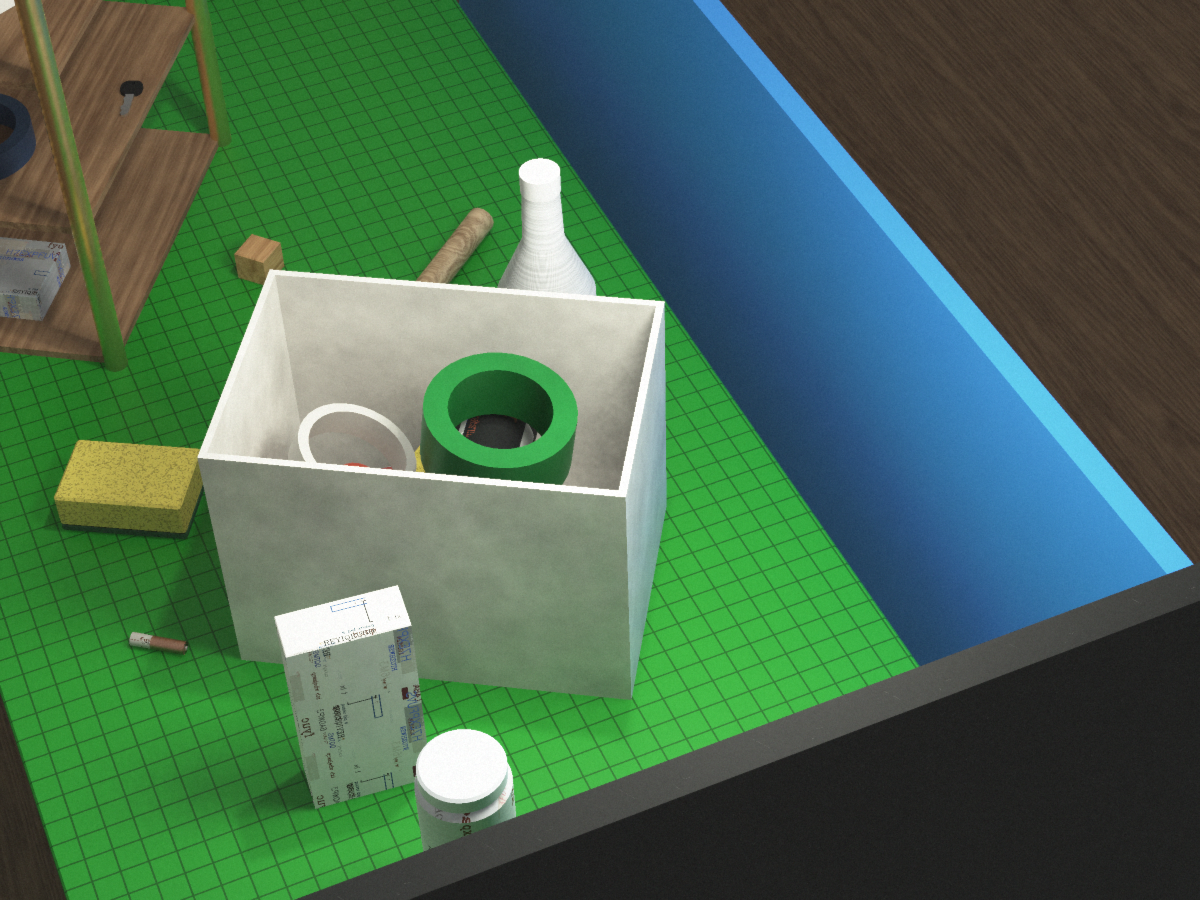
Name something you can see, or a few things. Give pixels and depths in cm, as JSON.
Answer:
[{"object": "battery", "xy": [158, 643], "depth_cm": 174.2}, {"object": "box", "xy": [354, 694], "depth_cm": 156.7}]

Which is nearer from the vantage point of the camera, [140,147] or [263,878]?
[263,878]

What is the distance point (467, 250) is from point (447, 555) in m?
0.495

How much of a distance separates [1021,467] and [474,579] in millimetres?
397

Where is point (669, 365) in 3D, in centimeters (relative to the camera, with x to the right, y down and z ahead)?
(6.0, -7.2, 195.7)

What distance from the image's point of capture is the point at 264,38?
231.1 centimetres

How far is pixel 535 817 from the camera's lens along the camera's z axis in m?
0.981

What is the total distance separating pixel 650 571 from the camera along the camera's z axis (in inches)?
69.26

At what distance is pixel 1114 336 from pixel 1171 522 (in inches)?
13.62

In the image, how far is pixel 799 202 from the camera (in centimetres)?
185.2

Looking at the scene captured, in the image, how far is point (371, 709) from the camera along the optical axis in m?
1.583

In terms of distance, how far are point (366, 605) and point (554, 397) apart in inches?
8.46

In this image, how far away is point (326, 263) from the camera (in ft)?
6.769

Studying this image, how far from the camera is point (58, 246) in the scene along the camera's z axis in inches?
80.11

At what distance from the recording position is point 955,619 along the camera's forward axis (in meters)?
1.816

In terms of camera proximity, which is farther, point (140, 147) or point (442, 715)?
point (140, 147)

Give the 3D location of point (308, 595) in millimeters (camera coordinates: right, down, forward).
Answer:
(-213, 107, 1673)

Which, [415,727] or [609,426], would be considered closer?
[415,727]
